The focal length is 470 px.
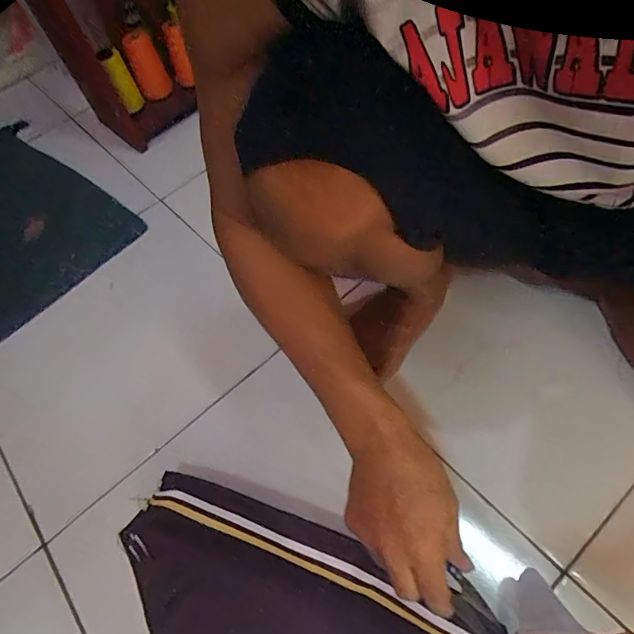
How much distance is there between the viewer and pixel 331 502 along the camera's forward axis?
1.770 feet

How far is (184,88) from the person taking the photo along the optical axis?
3.245ft

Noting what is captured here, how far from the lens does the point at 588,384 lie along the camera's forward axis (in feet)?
1.799

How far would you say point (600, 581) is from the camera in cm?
45.3

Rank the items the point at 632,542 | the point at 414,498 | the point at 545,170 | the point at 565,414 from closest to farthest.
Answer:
the point at 545,170, the point at 414,498, the point at 632,542, the point at 565,414

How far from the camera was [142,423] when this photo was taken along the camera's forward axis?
74.4cm

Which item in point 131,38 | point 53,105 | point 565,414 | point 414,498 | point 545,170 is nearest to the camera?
point 545,170

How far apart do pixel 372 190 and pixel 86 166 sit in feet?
2.855

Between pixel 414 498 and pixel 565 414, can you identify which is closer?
pixel 414 498

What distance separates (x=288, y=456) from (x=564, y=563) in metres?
0.312

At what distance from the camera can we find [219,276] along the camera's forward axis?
93.0 centimetres

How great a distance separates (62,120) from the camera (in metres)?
0.978

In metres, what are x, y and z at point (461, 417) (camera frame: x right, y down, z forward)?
(0.169, 0.118, 0.548)

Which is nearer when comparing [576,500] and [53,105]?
[576,500]

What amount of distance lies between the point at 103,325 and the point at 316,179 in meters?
0.589

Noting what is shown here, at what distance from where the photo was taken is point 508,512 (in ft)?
1.601

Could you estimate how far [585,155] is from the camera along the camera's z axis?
0.265m

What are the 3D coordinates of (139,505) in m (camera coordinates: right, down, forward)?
(-0.213, 0.227, 0.563)

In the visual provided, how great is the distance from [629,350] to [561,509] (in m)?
0.209

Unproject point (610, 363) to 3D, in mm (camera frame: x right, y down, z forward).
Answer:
(350, 55, 558)

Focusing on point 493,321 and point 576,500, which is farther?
point 493,321

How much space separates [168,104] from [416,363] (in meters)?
0.752

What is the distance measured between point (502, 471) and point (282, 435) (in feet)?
0.856
